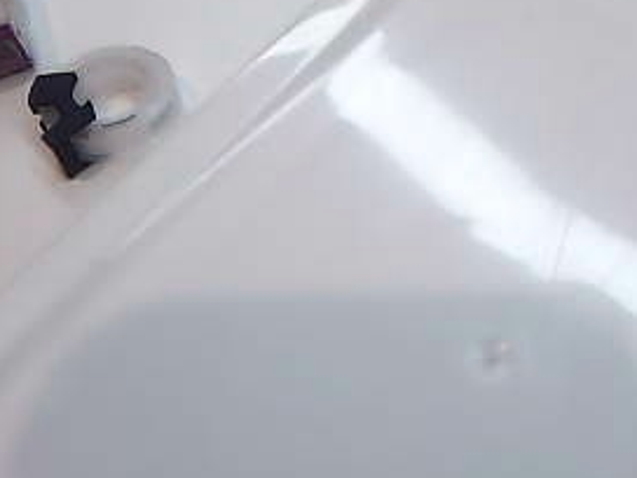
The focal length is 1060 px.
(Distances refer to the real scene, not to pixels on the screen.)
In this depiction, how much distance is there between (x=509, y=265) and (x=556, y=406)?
0.025 meters

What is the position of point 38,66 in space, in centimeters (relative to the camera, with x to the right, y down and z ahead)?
(-10.9, -6.8, 43.5)

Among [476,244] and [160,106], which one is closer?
[476,244]

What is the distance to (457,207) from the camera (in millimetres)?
174

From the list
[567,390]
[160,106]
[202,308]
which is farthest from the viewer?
[160,106]

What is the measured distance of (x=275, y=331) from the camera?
0.167 meters

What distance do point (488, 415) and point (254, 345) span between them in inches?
1.50

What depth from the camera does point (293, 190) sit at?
182mm

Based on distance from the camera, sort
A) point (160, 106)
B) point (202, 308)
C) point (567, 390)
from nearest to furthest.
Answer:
point (567, 390) < point (202, 308) < point (160, 106)

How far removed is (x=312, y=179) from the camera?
182 mm

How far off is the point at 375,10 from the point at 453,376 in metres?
0.077

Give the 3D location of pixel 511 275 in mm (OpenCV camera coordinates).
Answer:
(30, 6, 164)

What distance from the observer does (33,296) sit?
0.176m

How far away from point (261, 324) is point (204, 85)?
9.99 inches

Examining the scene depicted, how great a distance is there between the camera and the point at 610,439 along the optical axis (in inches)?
5.73

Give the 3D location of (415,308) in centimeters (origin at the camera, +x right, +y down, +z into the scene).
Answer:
(1.5, 1.1, 16.4)

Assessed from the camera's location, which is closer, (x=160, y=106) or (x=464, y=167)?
(x=464, y=167)

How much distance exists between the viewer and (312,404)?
0.519 feet

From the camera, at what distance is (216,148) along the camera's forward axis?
0.619 feet

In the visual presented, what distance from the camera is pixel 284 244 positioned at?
176mm

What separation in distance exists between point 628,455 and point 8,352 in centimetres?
9.5

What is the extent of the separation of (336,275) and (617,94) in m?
0.058

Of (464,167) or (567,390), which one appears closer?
(567,390)
